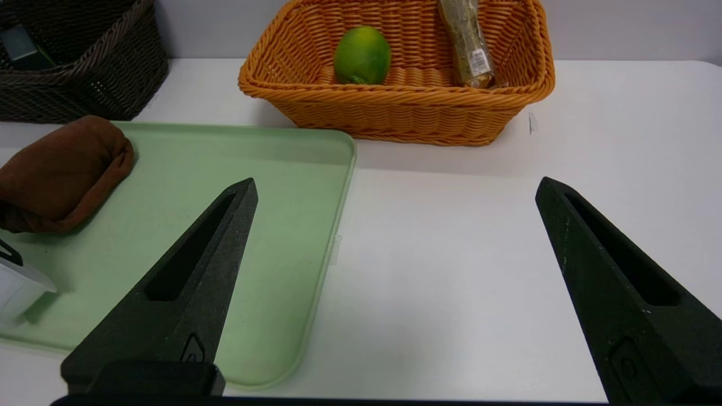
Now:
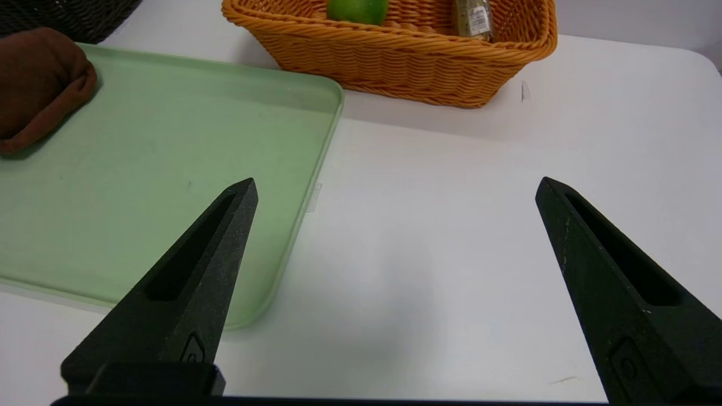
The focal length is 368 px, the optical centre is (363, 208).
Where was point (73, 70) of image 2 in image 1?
[114, 150]
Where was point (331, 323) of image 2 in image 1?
[360, 376]
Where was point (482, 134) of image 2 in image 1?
[493, 171]
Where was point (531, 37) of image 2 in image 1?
[530, 76]
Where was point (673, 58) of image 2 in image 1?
[682, 71]
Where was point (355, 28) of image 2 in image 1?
[360, 89]
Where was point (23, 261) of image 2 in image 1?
[81, 332]
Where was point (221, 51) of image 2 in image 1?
[241, 114]
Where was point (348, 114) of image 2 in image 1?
[362, 164]
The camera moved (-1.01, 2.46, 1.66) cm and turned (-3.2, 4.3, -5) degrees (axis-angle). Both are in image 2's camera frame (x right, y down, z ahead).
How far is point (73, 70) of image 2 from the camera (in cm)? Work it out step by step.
Match in image 1: (114, 150)
Lens distortion: small
With the camera's turn undone = (114, 150) rotated by (3.2, -4.3, 5) degrees = (76, 100)
Parallax in y = 100 - 70 = 30 px
Pixels from centre = 100 - 208 = -108 px
Depth = (focal length × move down - pixels from centre × move ahead) / parallax = (368 × 2.46 - (-108) × 1.66) / 30 = (905.28 - (-179.28)) / 30 = 1084.56 / 30 = 36.2 cm
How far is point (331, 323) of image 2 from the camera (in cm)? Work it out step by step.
Match in image 1: (360, 376)
Lens distortion: small
With the camera's turn undone = (360, 376) rotated by (3.2, -4.3, 5) degrees = (319, 350)
Parallax in y = 350 - 323 = 27 px
Pixels from centre = 350 - 208 = 142 px
Depth = (focal length × move down - pixels from centre × move ahead) / parallax = (368 × 2.46 - 142 × 1.66) / 27 = (905.28 - 235.72) / 27 = 669.56 / 27 = 24.8 cm
